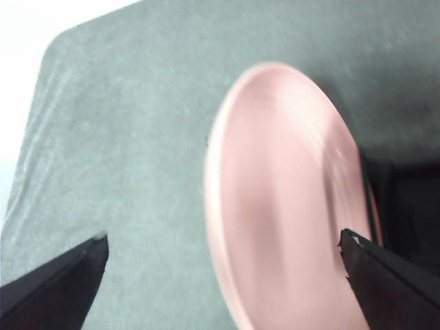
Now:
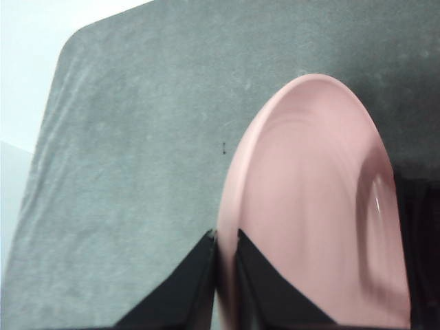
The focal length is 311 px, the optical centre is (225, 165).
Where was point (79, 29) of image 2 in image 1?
[61, 33]
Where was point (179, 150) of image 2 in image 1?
[163, 146]
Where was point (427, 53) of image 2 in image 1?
[390, 45]
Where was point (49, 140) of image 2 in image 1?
[34, 141]
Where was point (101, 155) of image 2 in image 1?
[86, 154]
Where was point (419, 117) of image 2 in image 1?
[384, 105]
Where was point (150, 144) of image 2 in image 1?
[135, 141]
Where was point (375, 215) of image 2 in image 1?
[345, 194]
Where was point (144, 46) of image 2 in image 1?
[126, 47]
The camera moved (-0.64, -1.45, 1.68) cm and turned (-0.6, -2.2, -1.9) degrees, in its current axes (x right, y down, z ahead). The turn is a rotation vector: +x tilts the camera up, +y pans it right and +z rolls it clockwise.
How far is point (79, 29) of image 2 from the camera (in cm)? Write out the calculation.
In image 1: (61, 33)
Lens distortion: small
With the camera's turn undone = (61, 33) rotated by (0.6, 2.2, 1.9) degrees = (80, 27)
Disparity in y = 27 - 29 = -2 px, too small to triangulate
Estimated depth: about 61.0 cm
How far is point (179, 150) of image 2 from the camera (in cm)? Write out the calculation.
In image 1: (163, 146)
Lens distortion: small
With the camera's turn undone = (163, 146) rotated by (0.6, 2.2, 1.9) degrees = (176, 141)
Disparity in y = 141 - 150 = -9 px, too small to triangulate
Estimated depth: about 40.6 cm
